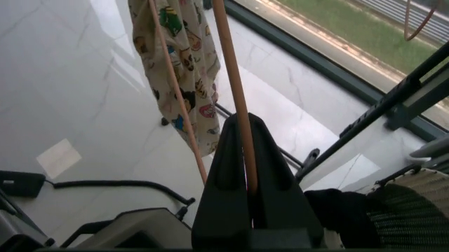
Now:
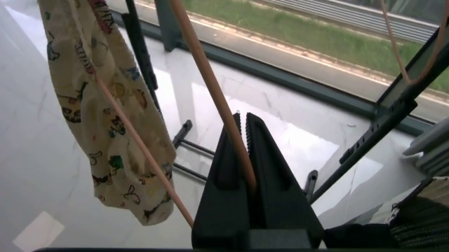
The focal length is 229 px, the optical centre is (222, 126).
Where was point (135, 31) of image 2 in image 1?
out of view
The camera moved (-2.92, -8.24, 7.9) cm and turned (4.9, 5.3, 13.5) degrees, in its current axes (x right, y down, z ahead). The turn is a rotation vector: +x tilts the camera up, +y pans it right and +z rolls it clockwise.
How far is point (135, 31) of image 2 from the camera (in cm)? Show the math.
Match in image 1: out of view, so can't triangulate
Depth by eye ≈ 50.7 cm
